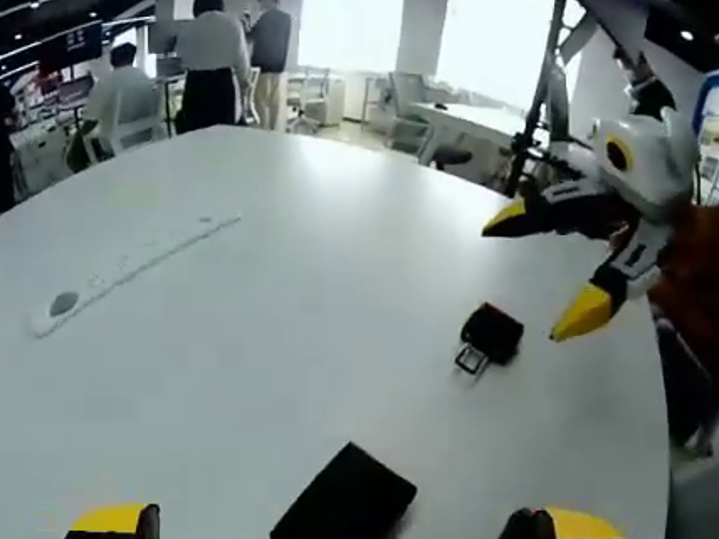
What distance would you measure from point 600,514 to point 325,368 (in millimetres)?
257

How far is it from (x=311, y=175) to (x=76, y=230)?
431mm

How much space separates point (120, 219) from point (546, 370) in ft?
1.970

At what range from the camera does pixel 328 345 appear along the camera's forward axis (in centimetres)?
29.2

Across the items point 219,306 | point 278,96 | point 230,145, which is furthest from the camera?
point 278,96

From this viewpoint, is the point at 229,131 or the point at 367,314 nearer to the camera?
the point at 367,314

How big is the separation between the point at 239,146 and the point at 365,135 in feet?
11.572

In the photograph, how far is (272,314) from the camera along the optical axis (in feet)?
1.033

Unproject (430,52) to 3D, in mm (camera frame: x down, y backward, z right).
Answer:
(-2769, -3817, 897)

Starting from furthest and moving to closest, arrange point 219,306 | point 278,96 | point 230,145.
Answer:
1. point 278,96
2. point 230,145
3. point 219,306

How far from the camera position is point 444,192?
0.693m

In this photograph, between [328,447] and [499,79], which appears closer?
[328,447]

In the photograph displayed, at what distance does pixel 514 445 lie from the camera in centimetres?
22.8

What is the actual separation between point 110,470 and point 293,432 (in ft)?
0.438

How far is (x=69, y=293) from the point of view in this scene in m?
0.305

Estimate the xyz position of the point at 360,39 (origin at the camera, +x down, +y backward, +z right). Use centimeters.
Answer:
(-315.4, -409.1, 5.2)

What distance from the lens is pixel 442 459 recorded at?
214 mm

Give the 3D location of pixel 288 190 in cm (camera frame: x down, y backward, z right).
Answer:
(-13.5, -58.1, -11.7)

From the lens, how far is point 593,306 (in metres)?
0.216

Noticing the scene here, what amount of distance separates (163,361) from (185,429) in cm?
7.0

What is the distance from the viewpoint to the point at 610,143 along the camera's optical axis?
8.59 inches

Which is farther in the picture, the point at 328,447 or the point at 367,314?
the point at 367,314

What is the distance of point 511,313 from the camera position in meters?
0.376
